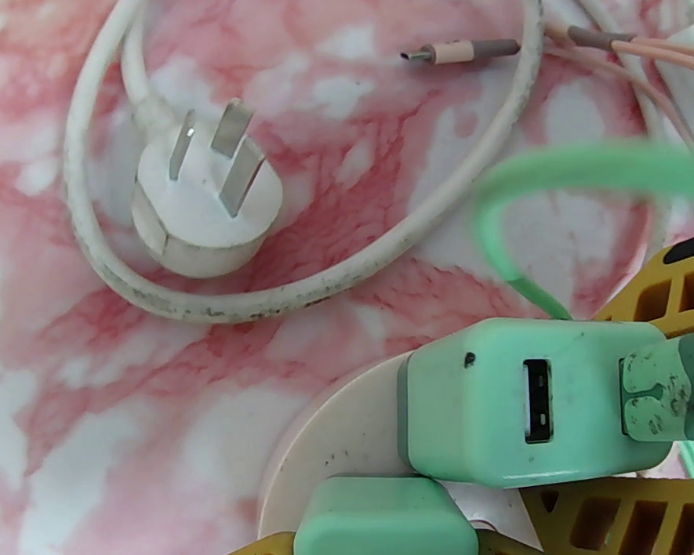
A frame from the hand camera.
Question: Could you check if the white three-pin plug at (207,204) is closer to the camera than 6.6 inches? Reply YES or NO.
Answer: YES

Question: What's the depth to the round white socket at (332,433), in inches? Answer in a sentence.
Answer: Looking through the camera, the round white socket at (332,433) is about 4.1 inches away.

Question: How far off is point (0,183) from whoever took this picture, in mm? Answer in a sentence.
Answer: From where the picture was taken, point (0,183) is about 127 millimetres away.

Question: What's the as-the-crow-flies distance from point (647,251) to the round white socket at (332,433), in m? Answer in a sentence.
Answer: From point (647,251) to the round white socket at (332,433) it is 0.131 metres.

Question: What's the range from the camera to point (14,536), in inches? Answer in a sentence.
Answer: In camera coordinates, point (14,536) has a depth of 4.6 inches.

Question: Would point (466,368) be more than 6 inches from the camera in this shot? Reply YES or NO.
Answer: NO

